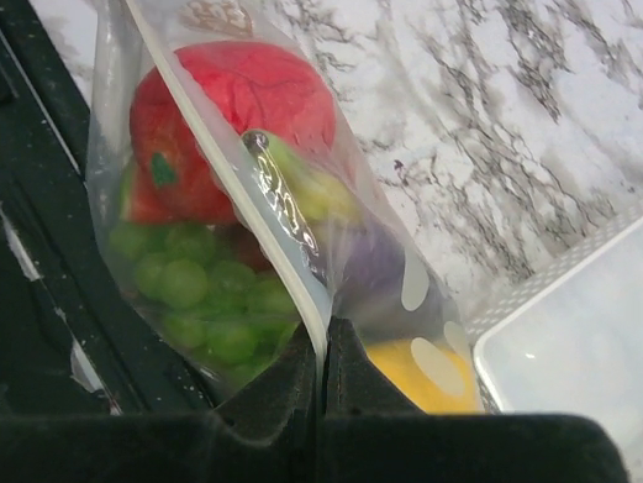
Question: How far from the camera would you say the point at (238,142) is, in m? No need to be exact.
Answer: 0.13 m

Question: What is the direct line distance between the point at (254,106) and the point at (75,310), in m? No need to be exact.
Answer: 0.31 m

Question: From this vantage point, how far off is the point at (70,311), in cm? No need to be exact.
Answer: 38 cm

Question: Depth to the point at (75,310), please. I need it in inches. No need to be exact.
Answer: 15 in

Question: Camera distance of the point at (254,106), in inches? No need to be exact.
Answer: 6 in

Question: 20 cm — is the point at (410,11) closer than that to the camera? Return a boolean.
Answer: False

